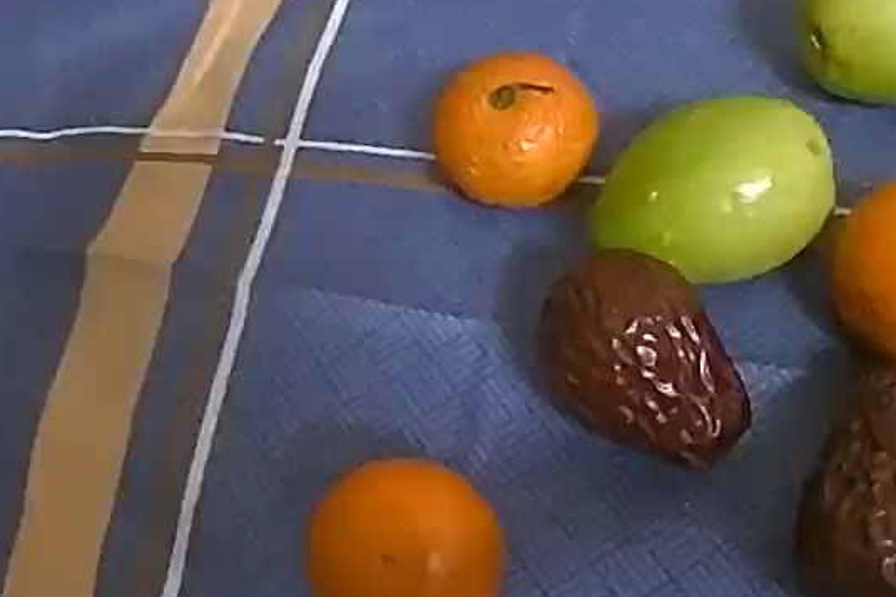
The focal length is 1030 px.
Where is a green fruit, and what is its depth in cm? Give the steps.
Pixel: (722, 193)
Edges: (626, 149), (825, 224)
Apparent span = sqrt((825 - 626)^2 + (224 - 149)^2) = 213 px
Actual span ≈ 4.2 cm
Distance = focal length * actual span / apparent span = 1030 * 4.2 / 213 = 20.3 cm
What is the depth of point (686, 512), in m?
0.20
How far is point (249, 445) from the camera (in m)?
0.21
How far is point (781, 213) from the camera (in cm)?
19.7
